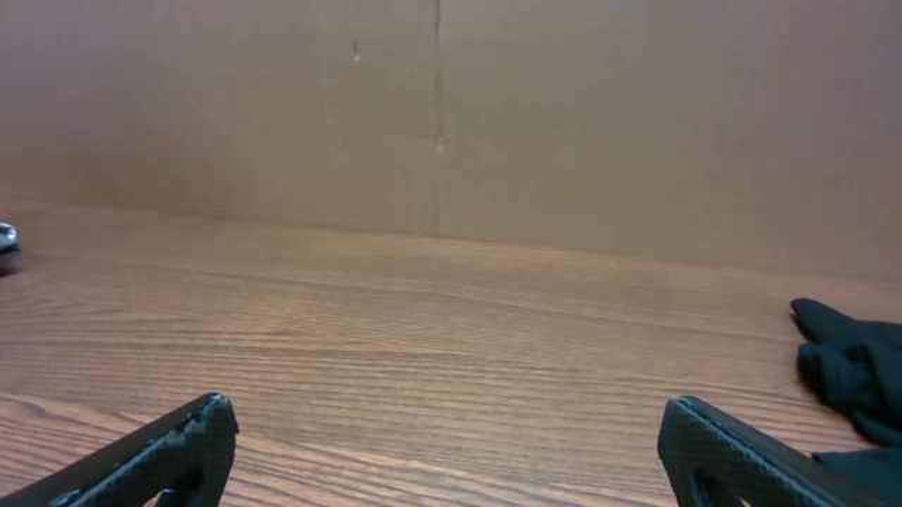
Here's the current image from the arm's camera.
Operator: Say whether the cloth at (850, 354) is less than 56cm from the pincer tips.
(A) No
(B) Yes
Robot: B
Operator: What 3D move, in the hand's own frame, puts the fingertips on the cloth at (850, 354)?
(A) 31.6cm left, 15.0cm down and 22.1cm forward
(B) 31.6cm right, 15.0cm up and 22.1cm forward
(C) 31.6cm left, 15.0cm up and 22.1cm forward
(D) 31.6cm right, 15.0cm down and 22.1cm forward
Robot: D
